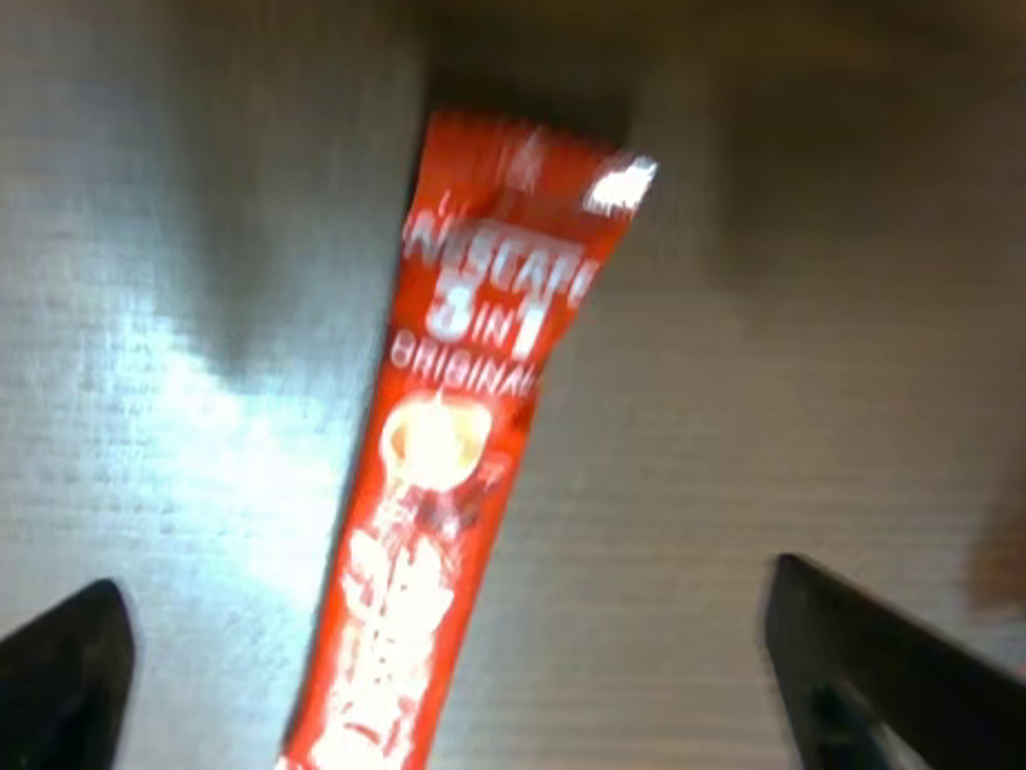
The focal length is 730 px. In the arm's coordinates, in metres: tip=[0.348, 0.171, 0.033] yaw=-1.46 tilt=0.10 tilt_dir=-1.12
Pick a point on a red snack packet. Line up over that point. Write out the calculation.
Red snack packet: at (528, 194)
Spot straight below the gripper: (411, 488)
Offset right in the picture ~ 0.018 m
Offset up in the picture ~ 0.051 m
Picture right, in the arm's axes = (cos(yaw), sin(yaw)) = (cos(-1.46), sin(-1.46)) = (0.111, -0.994)
Picture up, in the arm's axes = (-sin(yaw), cos(yaw)) = (0.994, 0.111)
Move = offset right * picture right + offset up * picture up = 0.018 * (0.111, -0.994) + 0.051 * (0.994, 0.111) = (0.053, -0.012) m
New position = tip + move = (0.348, 0.171) + (0.053, -0.012) = (0.401, 0.159) m
Length of the move = sqrt(0.053**2 + (-0.012)**2) = 0.054 m
Lined up already (within 0.02 m)? 0.054 >= 0.02, so no
